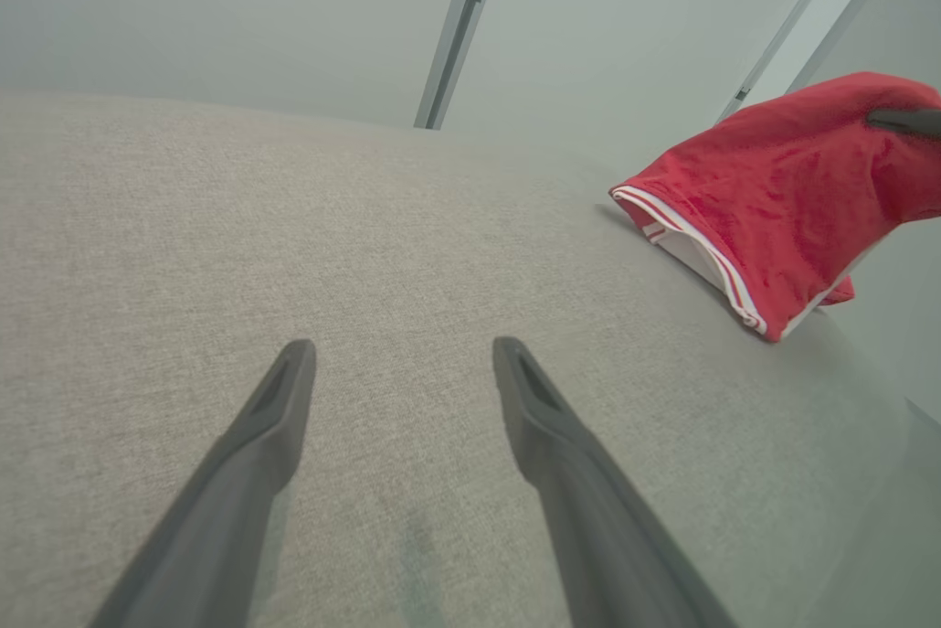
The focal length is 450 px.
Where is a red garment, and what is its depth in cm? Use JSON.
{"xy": [787, 187], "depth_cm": 34.0}
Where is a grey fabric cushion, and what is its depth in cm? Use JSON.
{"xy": [93, 245], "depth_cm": 18.3}
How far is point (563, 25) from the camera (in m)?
0.81
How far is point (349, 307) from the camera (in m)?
0.20
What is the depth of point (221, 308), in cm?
17.8
